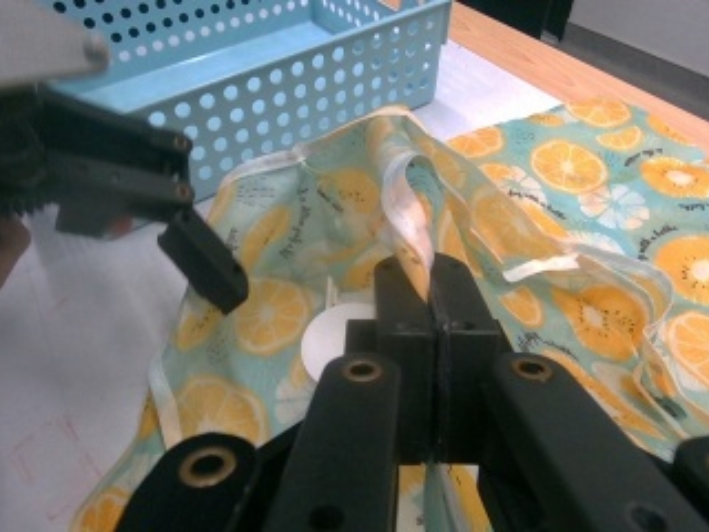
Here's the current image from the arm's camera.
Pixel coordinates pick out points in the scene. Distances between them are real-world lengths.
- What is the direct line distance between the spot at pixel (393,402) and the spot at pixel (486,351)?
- 2.1 centimeters
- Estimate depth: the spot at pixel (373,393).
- 6.6 centimeters
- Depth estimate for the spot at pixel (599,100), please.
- 36.4 centimeters
